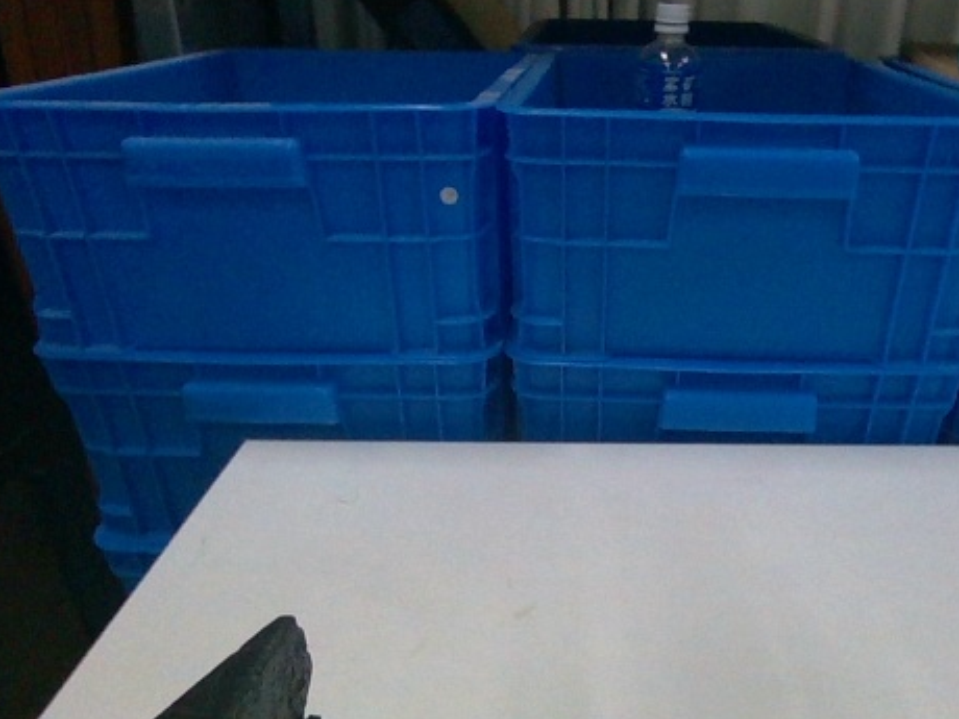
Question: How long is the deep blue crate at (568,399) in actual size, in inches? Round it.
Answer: 12 inches

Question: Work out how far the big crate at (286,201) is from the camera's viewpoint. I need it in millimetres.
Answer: 501 millimetres

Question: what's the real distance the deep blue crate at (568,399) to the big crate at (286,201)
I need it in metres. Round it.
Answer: 0.21 metres

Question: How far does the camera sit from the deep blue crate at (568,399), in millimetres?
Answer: 580 millimetres

